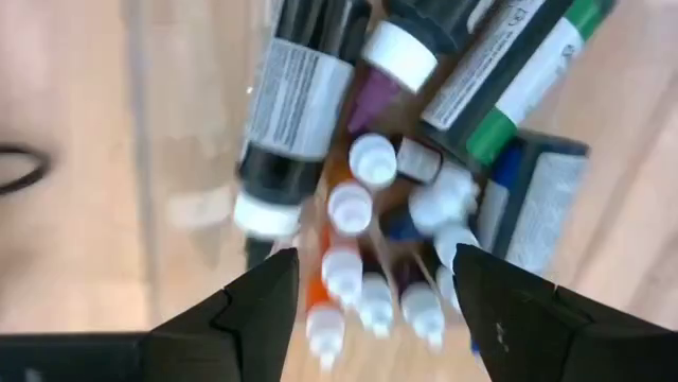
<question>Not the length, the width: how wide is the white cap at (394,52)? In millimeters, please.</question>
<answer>15 millimeters</answer>
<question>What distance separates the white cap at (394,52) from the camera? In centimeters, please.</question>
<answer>11.7 centimeters</answer>
